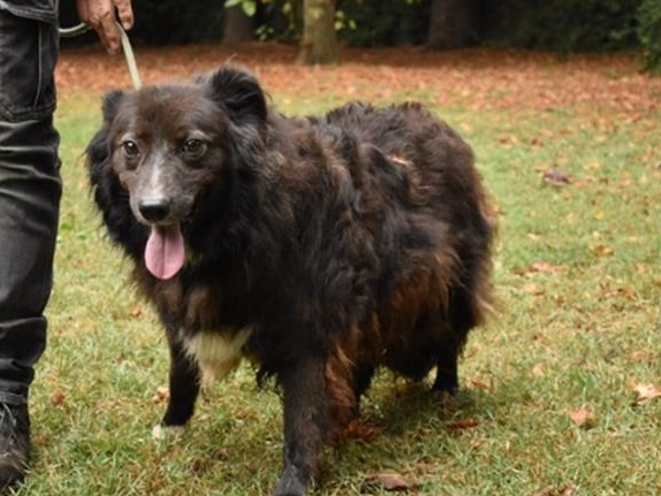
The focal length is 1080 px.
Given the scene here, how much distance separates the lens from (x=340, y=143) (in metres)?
3.53

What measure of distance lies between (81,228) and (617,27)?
52.6ft

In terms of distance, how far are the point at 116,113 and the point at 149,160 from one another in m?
0.26

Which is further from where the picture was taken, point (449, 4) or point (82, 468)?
point (449, 4)

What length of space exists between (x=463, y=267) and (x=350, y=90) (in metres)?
12.0

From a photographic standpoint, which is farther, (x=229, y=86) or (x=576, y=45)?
(x=576, y=45)

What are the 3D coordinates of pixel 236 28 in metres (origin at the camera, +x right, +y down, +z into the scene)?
(-2.18, -5.11, 25.12)

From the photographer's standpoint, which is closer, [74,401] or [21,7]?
[21,7]

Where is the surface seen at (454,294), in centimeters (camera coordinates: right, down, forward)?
(46, 17, 405)

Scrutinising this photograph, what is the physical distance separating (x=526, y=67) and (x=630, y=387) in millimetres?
15871

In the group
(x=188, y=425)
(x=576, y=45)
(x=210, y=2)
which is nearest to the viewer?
(x=188, y=425)

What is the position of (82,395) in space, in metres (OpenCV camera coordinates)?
(-0.95, 0.56, 4.07)

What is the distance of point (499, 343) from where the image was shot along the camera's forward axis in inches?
192

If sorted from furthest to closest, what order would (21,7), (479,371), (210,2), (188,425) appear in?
(210,2)
(479,371)
(188,425)
(21,7)

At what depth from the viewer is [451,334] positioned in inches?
163

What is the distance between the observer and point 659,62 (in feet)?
50.4

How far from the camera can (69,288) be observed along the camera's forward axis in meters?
5.79

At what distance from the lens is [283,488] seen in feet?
10.4

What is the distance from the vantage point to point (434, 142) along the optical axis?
396 cm

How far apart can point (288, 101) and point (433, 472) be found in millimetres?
11638

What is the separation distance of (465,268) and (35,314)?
63.7 inches

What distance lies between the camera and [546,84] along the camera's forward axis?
646 inches

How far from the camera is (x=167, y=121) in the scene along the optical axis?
302 centimetres
